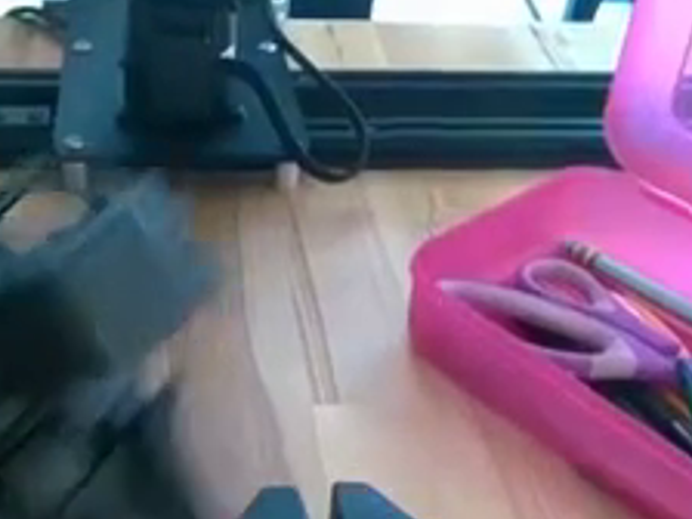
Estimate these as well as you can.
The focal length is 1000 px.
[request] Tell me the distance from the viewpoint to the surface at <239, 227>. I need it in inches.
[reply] 19.1 inches
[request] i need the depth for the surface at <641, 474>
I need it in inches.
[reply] 14.2 inches
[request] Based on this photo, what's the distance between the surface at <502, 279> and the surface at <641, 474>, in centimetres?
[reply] 12.1 centimetres
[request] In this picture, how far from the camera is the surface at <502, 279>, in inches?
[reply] 18.0 inches
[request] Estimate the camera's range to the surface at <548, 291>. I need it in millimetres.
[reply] 440 millimetres
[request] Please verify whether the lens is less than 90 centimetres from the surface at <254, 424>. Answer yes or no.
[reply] Yes
